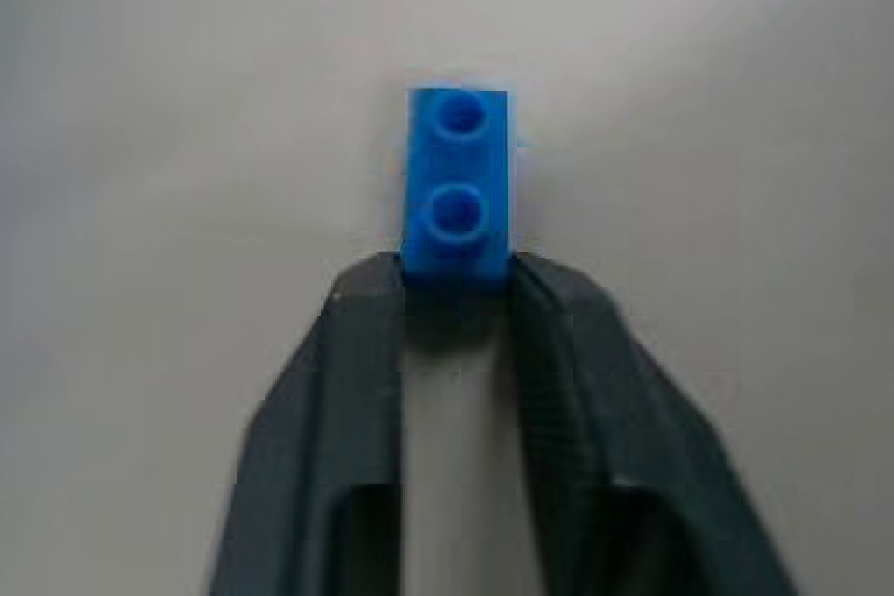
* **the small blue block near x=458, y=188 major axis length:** 2.8 centimetres.
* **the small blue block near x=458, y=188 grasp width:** 1.4 centimetres.
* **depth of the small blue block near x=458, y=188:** 9.0 centimetres.
